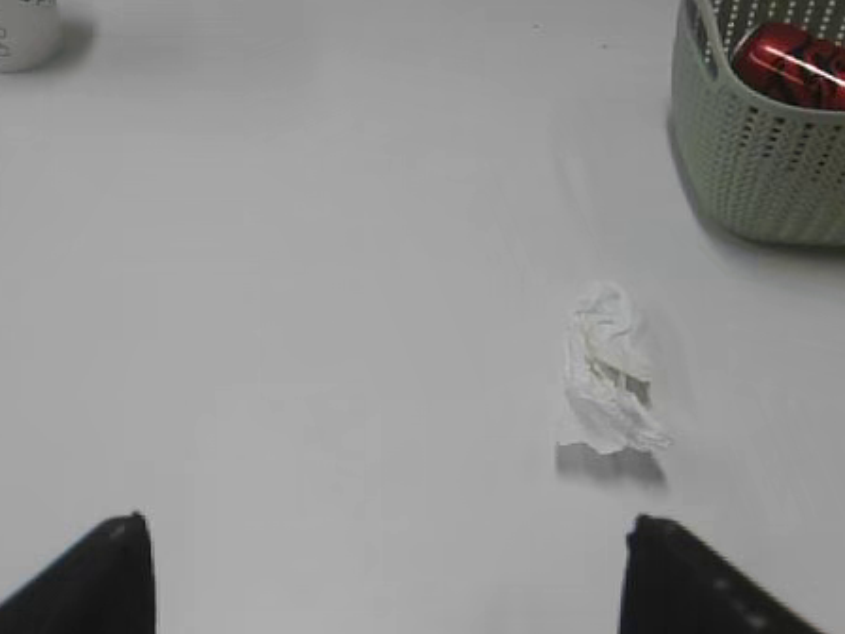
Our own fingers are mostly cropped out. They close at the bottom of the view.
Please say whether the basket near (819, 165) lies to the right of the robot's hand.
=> Yes.
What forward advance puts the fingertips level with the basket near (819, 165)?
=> 34.9 centimetres forward.
